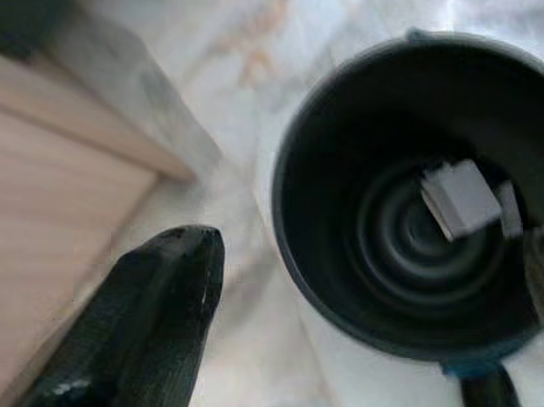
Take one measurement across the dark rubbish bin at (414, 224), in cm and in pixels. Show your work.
True size ~ 28.7 cm
Endpoints: (340, 326), (536, 60)
Apparent size = sqrt((536 - 340)**2 + (326 - 60)**2) = 330 px
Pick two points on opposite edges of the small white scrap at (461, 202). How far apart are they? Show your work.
True size ~ 9.9 cm
Endpoints: (443, 165), (475, 229)
Apparent size = sqrt((475 - 443)**2 + (229 - 165)**2) = 72 px
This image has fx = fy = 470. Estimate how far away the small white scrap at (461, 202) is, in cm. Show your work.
Depth = focal length * true size / apparent size = 470 * 9.9 / 72 = 64.6 cm
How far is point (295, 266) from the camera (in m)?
0.439
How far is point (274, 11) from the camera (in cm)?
80.9
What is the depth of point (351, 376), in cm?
68.2
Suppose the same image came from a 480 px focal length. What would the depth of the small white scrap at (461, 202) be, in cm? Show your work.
Depth = focal length * true size / apparent size = 480 * 9.9 / 72 = 66.0 cm
